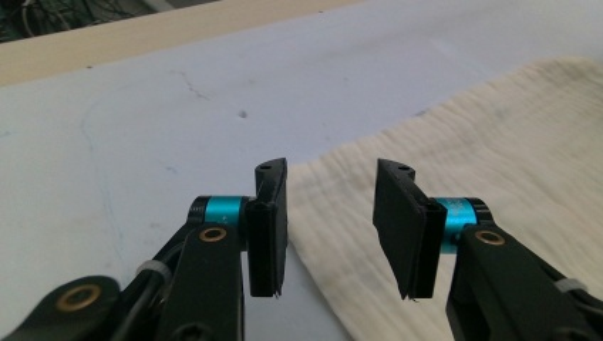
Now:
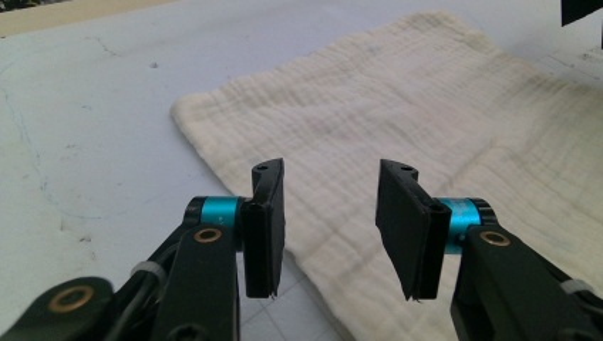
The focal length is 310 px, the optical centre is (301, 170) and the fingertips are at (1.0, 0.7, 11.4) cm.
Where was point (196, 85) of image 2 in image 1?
[290, 147]
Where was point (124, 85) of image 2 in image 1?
[211, 141]
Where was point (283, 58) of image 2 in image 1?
[390, 116]
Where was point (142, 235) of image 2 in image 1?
out of view
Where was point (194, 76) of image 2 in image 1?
[288, 133]
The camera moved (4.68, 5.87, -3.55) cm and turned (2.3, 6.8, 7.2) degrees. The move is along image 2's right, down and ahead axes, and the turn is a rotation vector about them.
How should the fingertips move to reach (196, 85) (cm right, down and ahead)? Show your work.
In image 1: (290, 147)
Lens distortion: small
With the camera's turn undone = (290, 147) rotated by (-2.3, -6.8, -7.2) degrees = (251, 163)
Disparity in y = 163 - 85 = 78 px
Pixels from centre = 163 - 170 = -7 px
Depth = (focal length × move down - pixels from centre × move ahead) / disparity = (310 × 5.87 - (-7) × (-3.55)) / 78 = (1819.7 - 24.85) / 78 = 1794.85 / 78 = 23.0 cm
Right of the camera = (x - centre x) × depth / focal length = (196 - 301) × 23.0 / 310 = -7.8 cm
Down from the camera = (y - centre y) × depth / focal length = (85 - 170) × 23.0 / 310 = -6.3 cm
Offset = (right, down, depth) - fingertips = (-7.8, -6.3, 23.0) - (1.0, 0.7, 11.4) = (-8.8, -7.0, 11.6) cm
Is that point where the fingertips would close? no
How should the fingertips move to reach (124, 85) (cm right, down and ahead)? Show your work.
In image 1: (211, 141)
Lens distortion: small
With the camera's turn undone = (211, 141) rotated by (-2.3, -6.8, -7.2) degrees = (168, 167)
Disparity in y = 167 - 85 = 82 px
Pixels from centre = 167 - 170 = -3 px
Depth = (focal length × move down - pixels from centre × move ahead) / disparity = (310 × 5.87 - (-3) × (-3.55)) / 82 = (1819.7 - 10.65) / 82 = 1809.05 / 82 = 22.1 cm
Right of the camera ≈ -12.8 cm
Down from the camera ≈ -6.1 cm
Offset = (right, down, depth) - fingertips = (-12.8, -6.1, 22.1) - (1.0, 0.7, 11.4) = (-13.8, -6.8, 10.7) cm
Is that point where the fingertips would close? no
